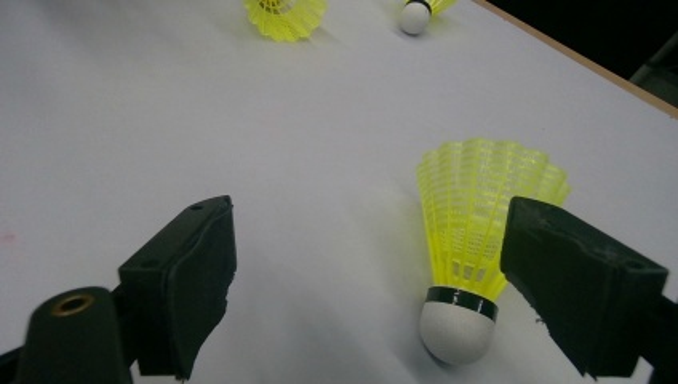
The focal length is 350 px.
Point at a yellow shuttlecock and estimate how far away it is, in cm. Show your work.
Position in the image: (285, 20)
Endpoints: (250, 20), (320, 20)
Apparent size = 320 − 250 = 70 px
Actual size ≈ 5.5 cm
Depth = focal length × actual size ÷ apparent size = 350 × 5.5 ÷ 70 = 27.5 cm
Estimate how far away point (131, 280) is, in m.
0.061
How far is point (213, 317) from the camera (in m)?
0.078
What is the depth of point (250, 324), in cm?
13.0
